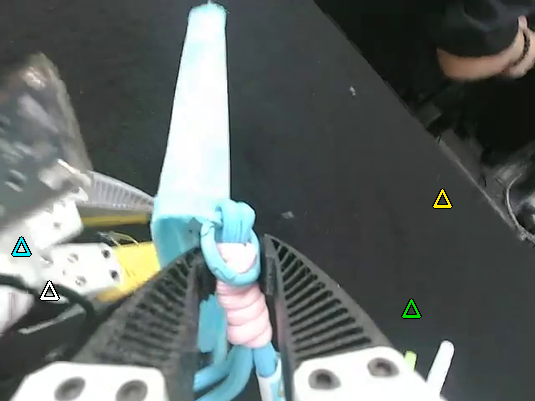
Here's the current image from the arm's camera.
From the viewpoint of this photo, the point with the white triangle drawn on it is 15.9 cm away.
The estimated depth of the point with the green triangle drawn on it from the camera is 34.8 cm.
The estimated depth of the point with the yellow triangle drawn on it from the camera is 41.9 cm.
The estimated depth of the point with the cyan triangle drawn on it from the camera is 16.0 cm.
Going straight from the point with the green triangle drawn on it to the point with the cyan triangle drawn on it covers 31.4 cm.
